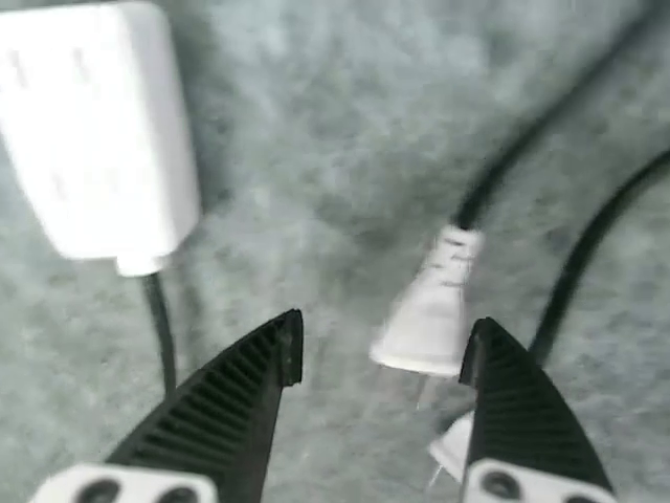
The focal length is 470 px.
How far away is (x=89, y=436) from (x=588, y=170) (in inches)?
6.66

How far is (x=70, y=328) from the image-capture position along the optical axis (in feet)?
0.45

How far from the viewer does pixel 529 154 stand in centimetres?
10.9

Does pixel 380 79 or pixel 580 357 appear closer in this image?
pixel 380 79

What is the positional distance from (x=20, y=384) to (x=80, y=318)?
37 mm

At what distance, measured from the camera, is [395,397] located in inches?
5.71

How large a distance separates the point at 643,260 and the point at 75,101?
134mm

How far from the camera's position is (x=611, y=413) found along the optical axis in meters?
0.14

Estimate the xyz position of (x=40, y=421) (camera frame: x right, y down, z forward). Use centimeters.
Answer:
(-10.0, 5.6, 15.5)

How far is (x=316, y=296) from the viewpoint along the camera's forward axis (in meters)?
0.13

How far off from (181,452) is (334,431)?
7.9 cm

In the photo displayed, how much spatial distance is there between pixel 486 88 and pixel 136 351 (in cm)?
11.8

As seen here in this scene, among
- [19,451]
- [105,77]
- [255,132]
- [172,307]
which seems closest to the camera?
[105,77]

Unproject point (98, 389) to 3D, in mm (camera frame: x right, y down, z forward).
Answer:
(-76, 42, 147)

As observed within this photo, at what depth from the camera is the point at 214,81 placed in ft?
0.34

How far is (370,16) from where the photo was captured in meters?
0.10

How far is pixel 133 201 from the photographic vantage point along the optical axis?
0.10 metres

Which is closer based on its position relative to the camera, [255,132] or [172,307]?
[255,132]

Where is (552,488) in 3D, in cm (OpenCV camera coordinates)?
(3.5, 4.0, 7.9)

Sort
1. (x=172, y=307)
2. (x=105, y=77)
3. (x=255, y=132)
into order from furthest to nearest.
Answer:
1. (x=172, y=307)
2. (x=255, y=132)
3. (x=105, y=77)

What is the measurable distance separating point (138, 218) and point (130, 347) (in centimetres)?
5.5

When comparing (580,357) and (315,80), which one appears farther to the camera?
(580,357)

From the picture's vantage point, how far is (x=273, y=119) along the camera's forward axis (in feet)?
0.35
